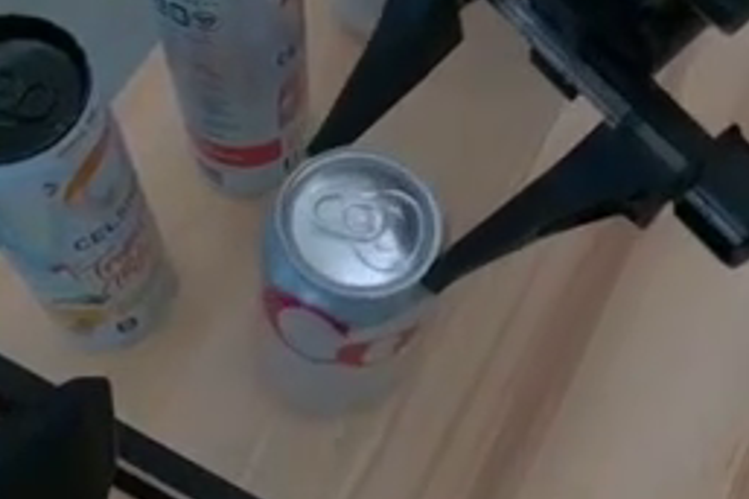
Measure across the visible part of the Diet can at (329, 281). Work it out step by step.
Physical size: about 5.0 cm
Edge pixels: (263, 281), (418, 281)
Size in the image = 418 - 263 = 155 px
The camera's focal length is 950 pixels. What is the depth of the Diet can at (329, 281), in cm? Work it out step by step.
Depth = focal length * physical size / size in the image = 950 * 5.0 / 155 = 30.6 cm
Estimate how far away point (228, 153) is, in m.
0.407
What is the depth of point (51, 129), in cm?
28.0
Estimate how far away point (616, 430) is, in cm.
55.8
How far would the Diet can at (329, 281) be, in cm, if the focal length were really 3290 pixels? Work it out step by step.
Depth = focal length * physical size / size in the image = 3290 * 5.0 / 155 = 106.1 cm
